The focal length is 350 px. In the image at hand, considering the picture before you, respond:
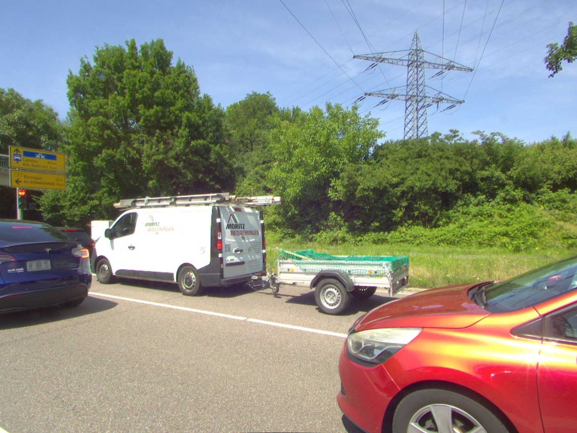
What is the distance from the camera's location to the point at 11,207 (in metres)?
44.1

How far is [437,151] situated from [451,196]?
101 inches

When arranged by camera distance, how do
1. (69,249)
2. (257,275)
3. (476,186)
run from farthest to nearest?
(476,186) → (257,275) → (69,249)

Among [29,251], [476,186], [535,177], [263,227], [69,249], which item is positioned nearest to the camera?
[29,251]

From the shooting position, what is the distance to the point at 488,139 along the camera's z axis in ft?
58.7

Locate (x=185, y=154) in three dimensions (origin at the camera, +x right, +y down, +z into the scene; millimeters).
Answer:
(-6789, -3921, 23233)

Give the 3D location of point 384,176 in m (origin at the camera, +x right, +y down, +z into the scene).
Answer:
(4.74, -1.87, 17.65)

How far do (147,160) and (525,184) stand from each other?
21195 millimetres

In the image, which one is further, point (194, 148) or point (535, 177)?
point (194, 148)

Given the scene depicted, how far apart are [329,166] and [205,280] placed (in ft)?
42.9

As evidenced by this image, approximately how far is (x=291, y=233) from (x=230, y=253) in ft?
46.4

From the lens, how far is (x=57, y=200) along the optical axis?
2919cm

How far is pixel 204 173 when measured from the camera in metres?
25.9

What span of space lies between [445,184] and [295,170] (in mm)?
8841

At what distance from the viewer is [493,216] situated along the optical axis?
1697cm

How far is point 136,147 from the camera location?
1052 inches

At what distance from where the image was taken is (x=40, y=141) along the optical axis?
34.6m

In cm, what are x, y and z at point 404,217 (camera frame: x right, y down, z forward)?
(596, 3, 1840)

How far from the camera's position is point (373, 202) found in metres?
17.9

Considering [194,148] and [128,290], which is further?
[194,148]

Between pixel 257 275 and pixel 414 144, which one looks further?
pixel 414 144

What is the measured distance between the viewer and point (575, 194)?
18.1m

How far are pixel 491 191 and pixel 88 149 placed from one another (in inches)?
1029
